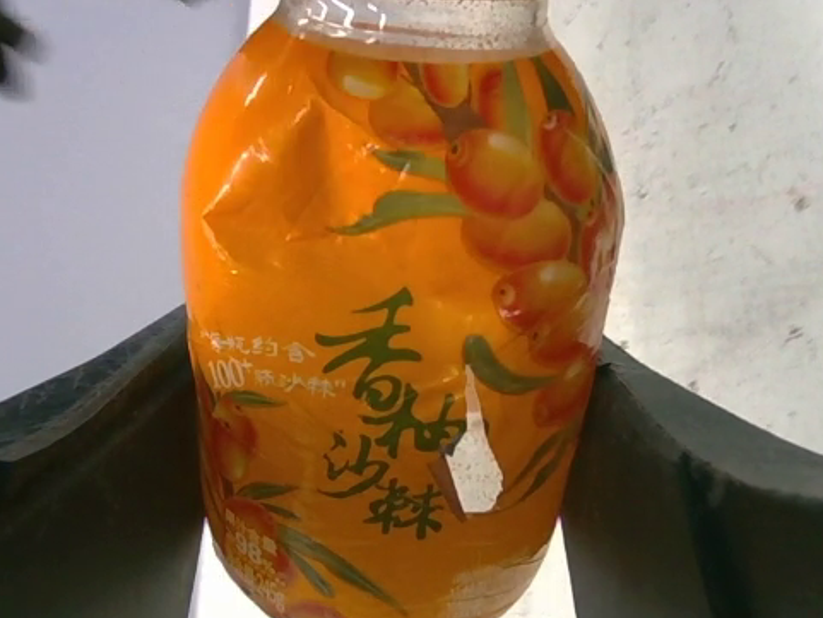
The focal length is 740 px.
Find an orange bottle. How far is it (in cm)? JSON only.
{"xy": [402, 192], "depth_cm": 8.2}
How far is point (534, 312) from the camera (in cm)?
8.8
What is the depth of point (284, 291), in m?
0.086
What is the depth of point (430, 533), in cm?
9.8
